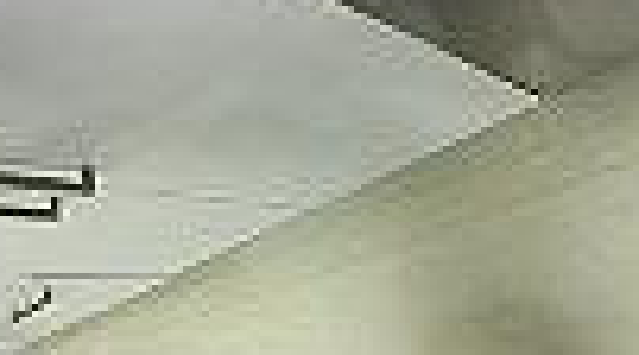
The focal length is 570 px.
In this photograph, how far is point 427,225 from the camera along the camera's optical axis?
1006 mm

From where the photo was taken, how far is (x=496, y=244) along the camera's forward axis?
2.970 ft

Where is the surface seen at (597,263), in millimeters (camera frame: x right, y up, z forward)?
(396, -122, 797)

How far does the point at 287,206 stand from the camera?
1.027 meters

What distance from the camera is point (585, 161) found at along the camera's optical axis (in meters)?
0.829

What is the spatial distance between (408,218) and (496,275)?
0.664ft

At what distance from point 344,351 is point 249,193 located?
1.307ft

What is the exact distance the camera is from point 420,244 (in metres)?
1.009

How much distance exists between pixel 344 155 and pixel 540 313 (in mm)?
379

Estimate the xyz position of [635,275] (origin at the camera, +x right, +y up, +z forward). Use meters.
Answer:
(0.432, -0.134, 0.762)

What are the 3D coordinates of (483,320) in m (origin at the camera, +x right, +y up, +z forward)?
(0.265, -0.230, 0.902)

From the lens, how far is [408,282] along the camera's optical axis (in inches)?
40.06

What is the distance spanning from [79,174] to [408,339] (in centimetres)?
60.4

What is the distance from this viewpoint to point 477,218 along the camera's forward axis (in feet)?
3.070

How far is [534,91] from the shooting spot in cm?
76.0

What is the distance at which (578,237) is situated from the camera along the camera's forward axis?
0.819 meters
